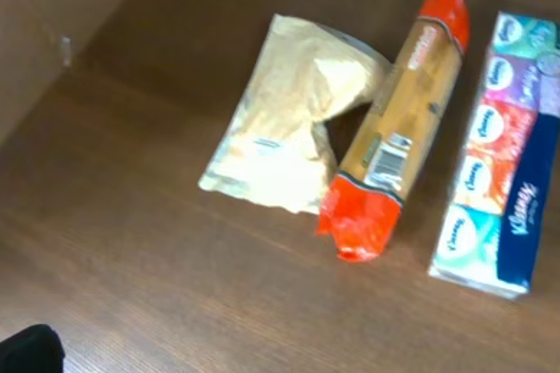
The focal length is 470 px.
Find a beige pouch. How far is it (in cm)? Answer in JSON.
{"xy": [318, 69], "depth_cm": 46.6}
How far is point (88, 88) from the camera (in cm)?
55.4
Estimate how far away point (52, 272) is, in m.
0.46
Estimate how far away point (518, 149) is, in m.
0.40
